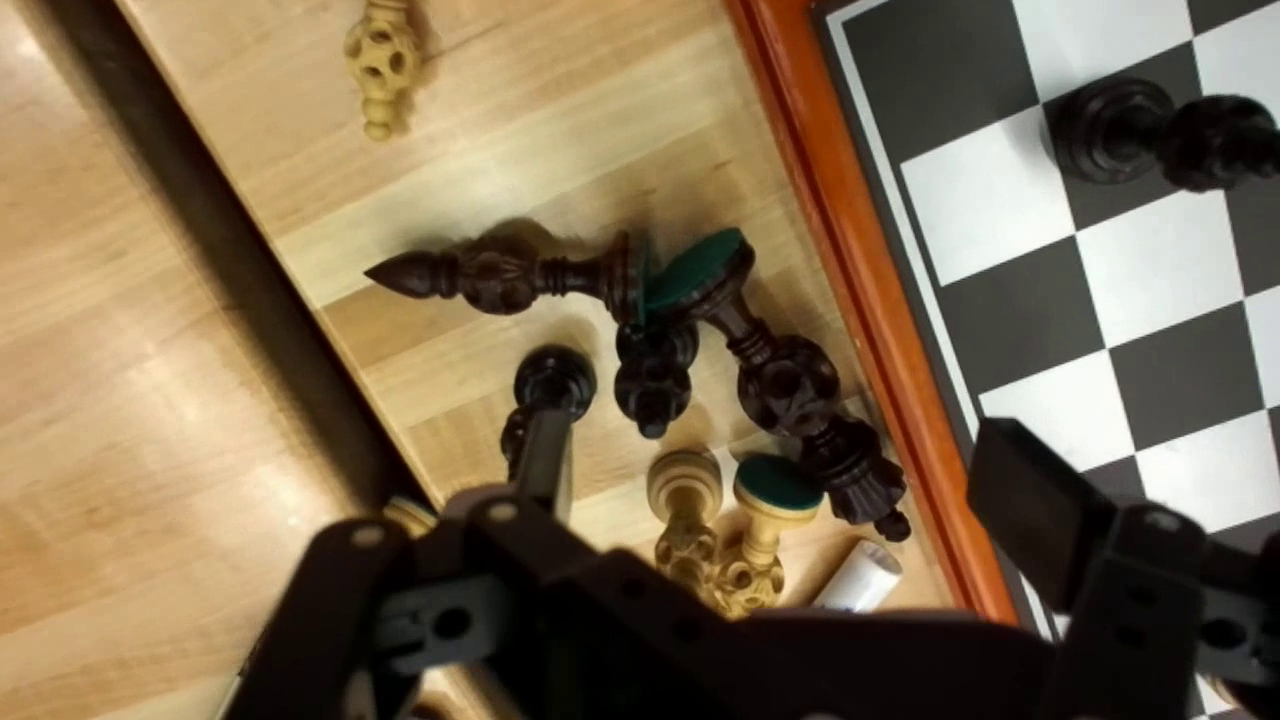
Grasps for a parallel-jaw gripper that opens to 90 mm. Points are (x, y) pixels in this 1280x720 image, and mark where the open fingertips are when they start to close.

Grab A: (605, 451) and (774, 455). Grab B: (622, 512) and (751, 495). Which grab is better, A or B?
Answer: B

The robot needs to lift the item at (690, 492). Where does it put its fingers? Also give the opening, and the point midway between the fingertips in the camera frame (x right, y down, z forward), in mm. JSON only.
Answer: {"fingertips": [[640, 508], [733, 515]], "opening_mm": 31, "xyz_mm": [15, 51, 247]}

